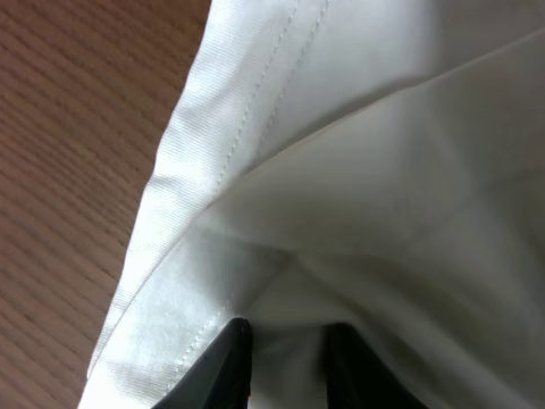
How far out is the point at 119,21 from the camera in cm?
9.2

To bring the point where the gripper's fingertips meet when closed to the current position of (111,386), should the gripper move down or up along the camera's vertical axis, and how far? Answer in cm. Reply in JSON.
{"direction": "down", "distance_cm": 2.3}

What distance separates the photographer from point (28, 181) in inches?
4.18

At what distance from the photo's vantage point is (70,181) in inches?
4.08

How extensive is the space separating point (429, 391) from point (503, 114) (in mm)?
72

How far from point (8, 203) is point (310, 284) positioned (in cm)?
9.1

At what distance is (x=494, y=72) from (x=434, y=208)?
0.033 metres

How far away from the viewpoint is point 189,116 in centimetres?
9.4

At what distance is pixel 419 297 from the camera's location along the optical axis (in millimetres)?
91

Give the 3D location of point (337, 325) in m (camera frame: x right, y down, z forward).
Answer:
(0.016, 0.029, 0.088)

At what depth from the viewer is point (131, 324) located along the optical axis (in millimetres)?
108

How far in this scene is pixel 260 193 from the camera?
9.3cm

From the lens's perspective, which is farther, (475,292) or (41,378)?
(41,378)

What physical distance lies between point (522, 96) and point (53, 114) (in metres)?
0.117

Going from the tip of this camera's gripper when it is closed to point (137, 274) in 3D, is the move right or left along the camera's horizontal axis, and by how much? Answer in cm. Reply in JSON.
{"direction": "left", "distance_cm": 4.0}

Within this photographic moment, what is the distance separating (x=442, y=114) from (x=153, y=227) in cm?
7.9

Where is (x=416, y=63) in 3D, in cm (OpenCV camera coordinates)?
(3.3, -3.2, 8.3)

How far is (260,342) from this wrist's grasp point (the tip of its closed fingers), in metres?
0.007

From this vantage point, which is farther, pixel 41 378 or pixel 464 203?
pixel 41 378

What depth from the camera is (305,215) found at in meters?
0.092

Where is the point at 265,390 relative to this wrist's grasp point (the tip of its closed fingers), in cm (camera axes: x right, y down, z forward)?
(-0.4, 1.7, 0.6)

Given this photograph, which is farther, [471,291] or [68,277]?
[68,277]

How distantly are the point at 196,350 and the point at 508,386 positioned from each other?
0.273 ft

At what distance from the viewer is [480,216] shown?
0.281 feet

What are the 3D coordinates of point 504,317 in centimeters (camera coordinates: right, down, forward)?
(5.7, 2.8, 8.9)
